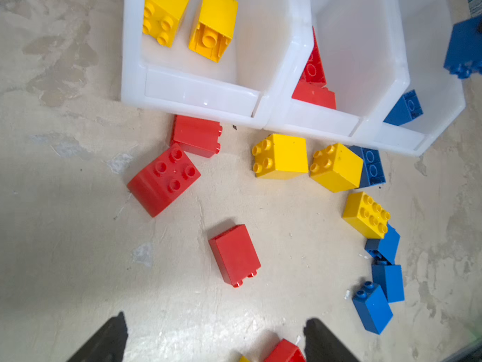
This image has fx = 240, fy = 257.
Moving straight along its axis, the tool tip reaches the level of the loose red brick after 9.3 cm.
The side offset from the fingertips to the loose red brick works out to 1.3 cm to the right.
